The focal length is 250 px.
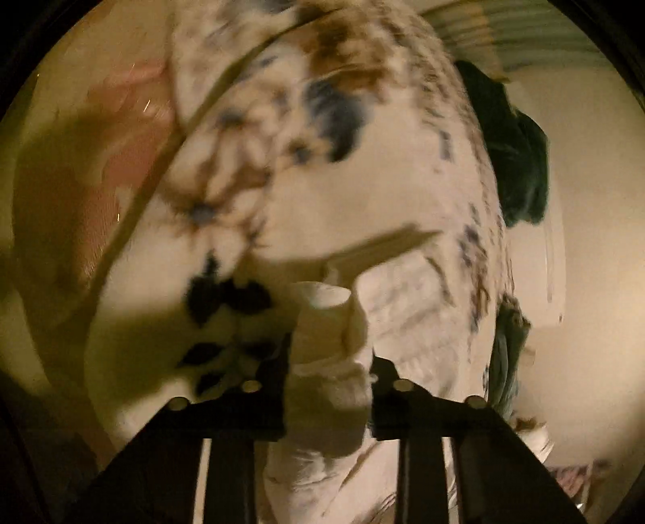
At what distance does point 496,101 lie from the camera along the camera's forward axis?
77.3cm

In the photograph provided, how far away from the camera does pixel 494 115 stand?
30.20 inches

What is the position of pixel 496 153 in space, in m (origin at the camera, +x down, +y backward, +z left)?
(-0.511, -0.807, -0.769)

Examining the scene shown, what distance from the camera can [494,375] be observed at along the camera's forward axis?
446mm

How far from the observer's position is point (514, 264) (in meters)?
1.36

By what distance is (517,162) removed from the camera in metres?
0.81

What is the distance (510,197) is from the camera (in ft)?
2.83

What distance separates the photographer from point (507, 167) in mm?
818

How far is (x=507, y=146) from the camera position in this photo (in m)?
0.80

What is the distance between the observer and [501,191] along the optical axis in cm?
86.0
